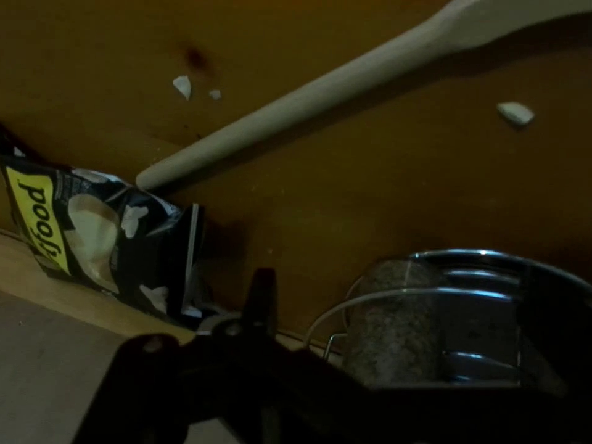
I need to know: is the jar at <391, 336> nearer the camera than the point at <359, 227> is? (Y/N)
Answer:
Y
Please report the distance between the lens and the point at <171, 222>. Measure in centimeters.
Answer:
22 cm
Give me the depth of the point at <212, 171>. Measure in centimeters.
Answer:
25 cm
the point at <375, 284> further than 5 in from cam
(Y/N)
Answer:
Y
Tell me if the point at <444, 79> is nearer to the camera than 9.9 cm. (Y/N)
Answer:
N
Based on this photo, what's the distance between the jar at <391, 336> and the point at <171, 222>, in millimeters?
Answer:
116 mm
